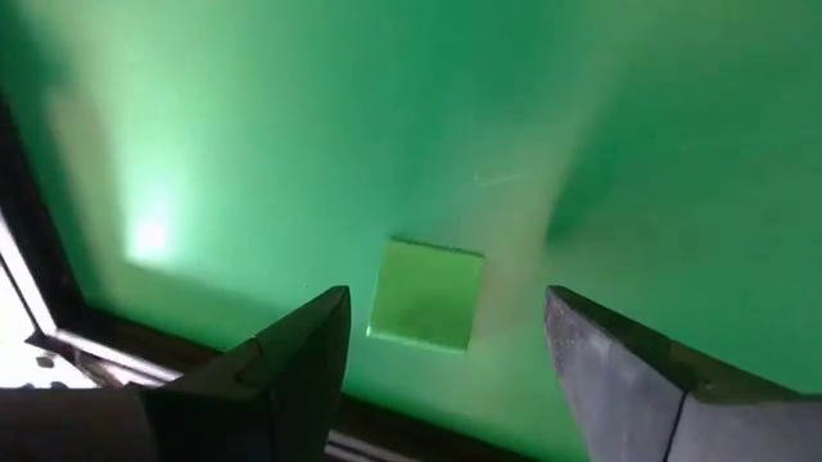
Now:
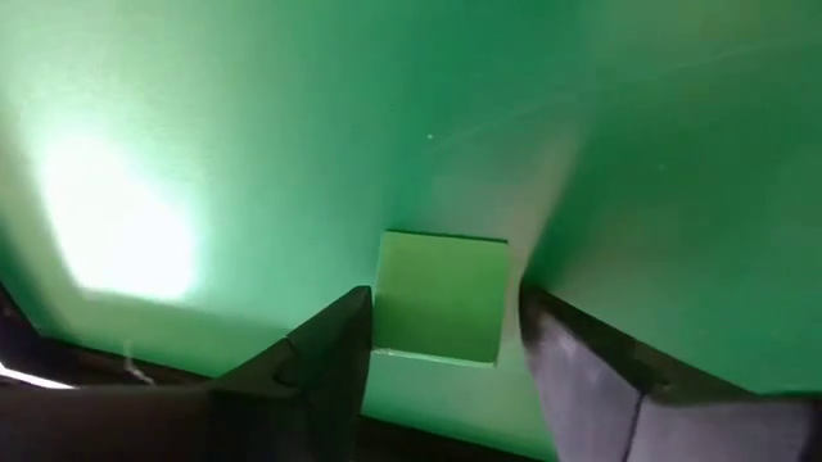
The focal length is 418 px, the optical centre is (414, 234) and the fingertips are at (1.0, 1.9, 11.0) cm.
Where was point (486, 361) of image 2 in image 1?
[458, 348]
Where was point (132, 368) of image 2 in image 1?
[156, 339]
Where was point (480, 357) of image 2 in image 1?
[454, 344]
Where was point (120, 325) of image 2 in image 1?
[156, 299]
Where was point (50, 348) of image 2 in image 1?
[92, 314]
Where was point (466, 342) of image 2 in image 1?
[443, 331]
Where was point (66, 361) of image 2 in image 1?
[104, 326]
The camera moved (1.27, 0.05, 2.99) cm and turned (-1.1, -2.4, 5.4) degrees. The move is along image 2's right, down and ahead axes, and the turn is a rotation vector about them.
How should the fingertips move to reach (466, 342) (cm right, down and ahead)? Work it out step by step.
In image 1: (443, 331)
Lens distortion: small
With the camera's turn undone = (443, 331) rotated by (1.1, 2.4, -5.4) degrees = (469, 319)
Shift in y = 319 - 342 = -23 px
Pixels from centre = 319 - 234 = 85 px
Depth = (focal length * move down - pixels from centre * move ahead) / shift = (418 * 0.05 - 85 * 2.99) / (-23) = (20.9 - 254.15) / (-23) = -233.25 / (-23) = 10.1 cm
Right of the camera = (x - centre x) * depth / focal length = (466 - 414) * 10.1 / 418 = 1.3 cm
Down from the camera = (y - centre y) * depth / focal length = (342 - 234) * 10.1 / 418 = 2.6 cm
From the fingertips = (right, down, depth) - fingertips = (1.3, 2.6, 10.1) - (1.0, 1.9, 11.0) = (0.3, 0.7, -0.9) cm
Would the fingertips close on that exact spot? yes
